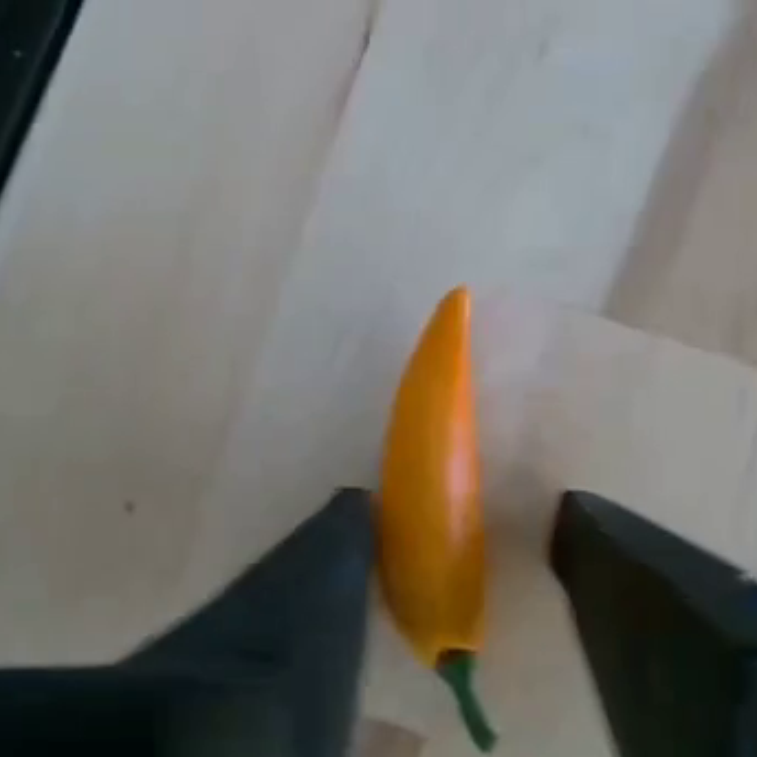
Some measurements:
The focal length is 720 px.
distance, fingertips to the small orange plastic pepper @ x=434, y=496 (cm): 2.2
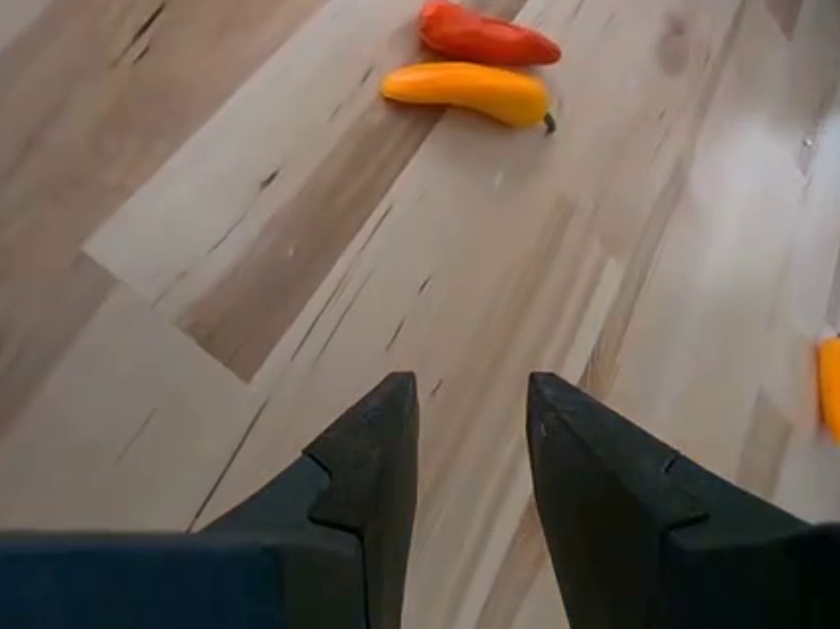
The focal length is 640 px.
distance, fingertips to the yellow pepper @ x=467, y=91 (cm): 10.5
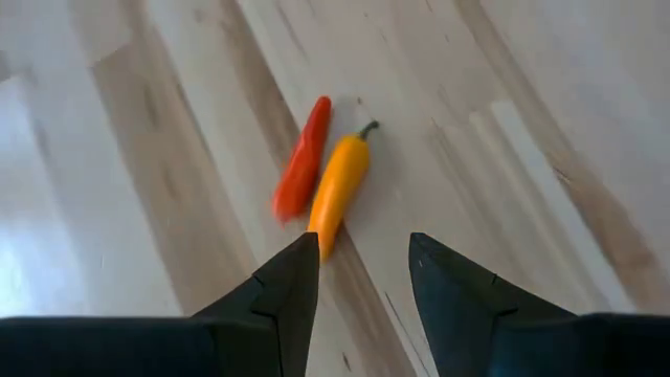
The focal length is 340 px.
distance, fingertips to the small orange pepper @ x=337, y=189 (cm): 4.1
